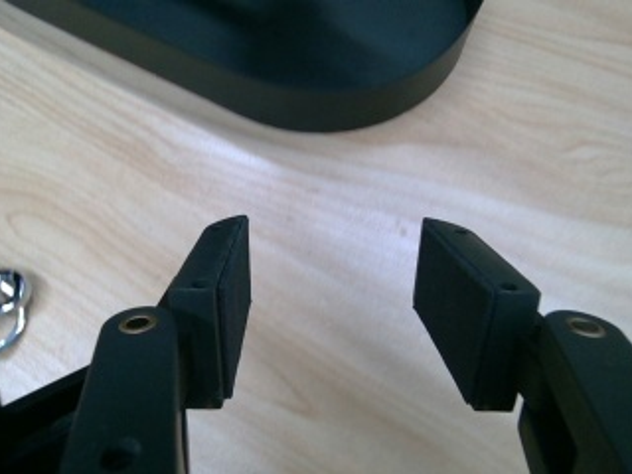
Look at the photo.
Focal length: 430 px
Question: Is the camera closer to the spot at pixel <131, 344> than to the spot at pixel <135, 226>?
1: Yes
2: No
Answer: 1

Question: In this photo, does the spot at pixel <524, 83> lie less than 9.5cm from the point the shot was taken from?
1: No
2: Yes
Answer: 1

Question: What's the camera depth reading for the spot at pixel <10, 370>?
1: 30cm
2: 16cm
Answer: 2

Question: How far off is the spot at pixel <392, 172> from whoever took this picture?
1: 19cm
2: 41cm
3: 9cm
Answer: 1

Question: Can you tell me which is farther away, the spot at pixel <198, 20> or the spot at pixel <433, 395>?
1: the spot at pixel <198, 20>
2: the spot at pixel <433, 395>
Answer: 1

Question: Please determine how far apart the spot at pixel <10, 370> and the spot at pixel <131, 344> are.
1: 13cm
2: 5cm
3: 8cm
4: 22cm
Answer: 1

